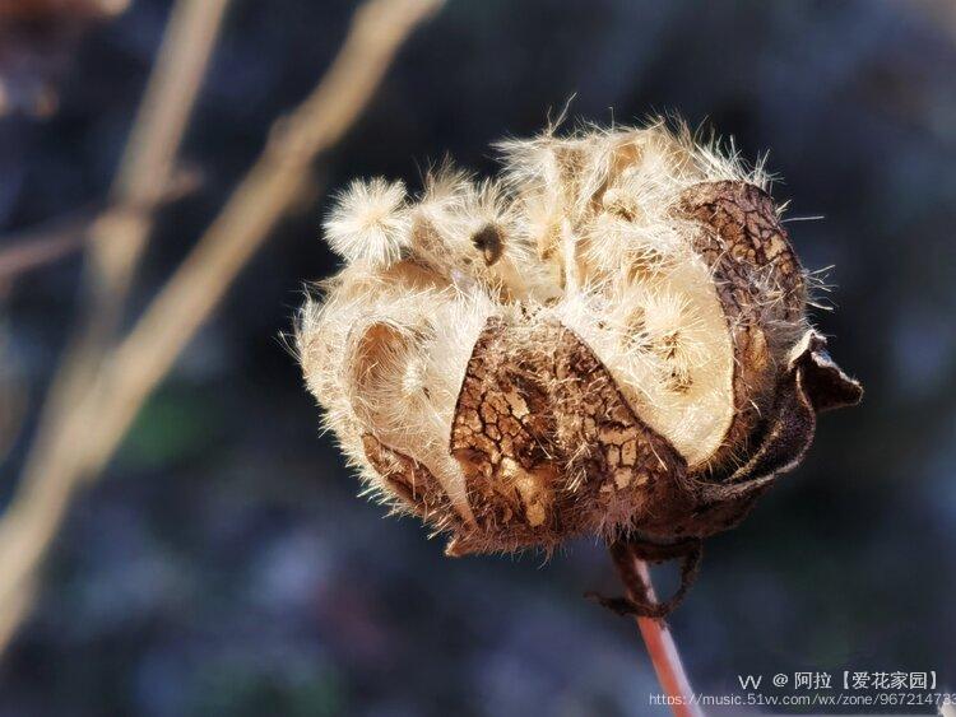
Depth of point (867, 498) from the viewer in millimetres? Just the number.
92

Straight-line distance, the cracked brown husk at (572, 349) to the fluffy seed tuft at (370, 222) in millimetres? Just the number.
17

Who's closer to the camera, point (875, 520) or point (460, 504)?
point (460, 504)

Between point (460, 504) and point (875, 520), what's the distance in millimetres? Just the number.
41

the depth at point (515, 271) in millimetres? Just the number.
76

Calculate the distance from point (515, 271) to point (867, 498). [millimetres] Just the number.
32

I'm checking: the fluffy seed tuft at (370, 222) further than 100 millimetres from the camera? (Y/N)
N

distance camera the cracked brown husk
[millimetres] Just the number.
59

